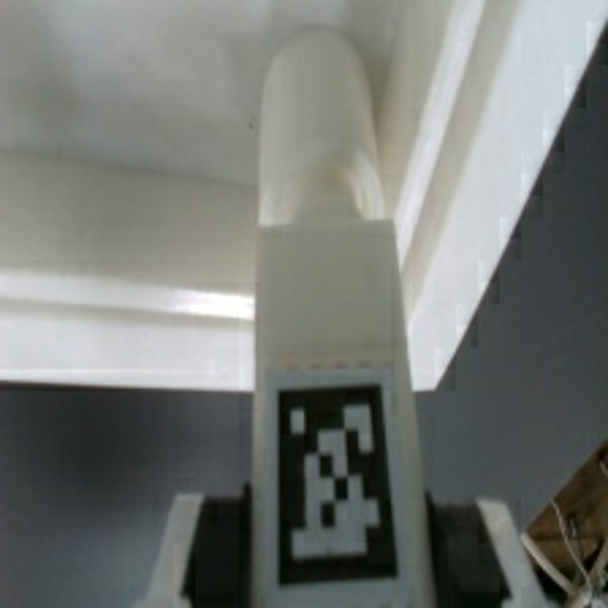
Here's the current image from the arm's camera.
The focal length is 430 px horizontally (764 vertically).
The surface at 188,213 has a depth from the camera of 0.135 metres.
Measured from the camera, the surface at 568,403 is 0.232 metres away.
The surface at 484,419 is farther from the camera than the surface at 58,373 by 0.100 metres.
